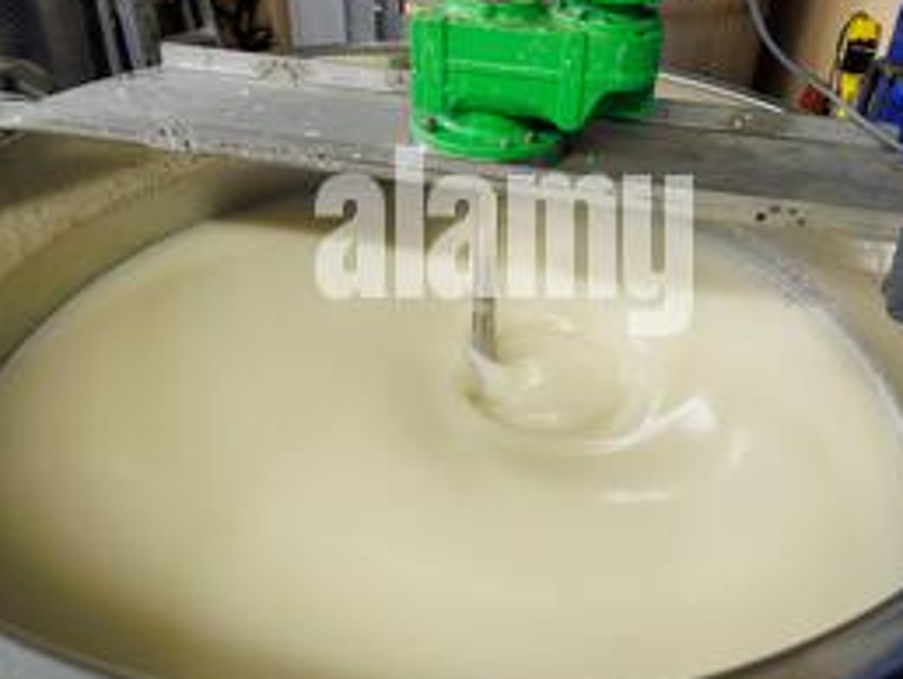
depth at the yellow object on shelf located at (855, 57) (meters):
1.73
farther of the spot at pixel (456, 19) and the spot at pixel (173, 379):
spot at pixel (173, 379)
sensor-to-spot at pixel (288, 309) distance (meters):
1.53
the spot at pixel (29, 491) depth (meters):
1.20
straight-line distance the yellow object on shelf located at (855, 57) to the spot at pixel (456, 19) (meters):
0.98
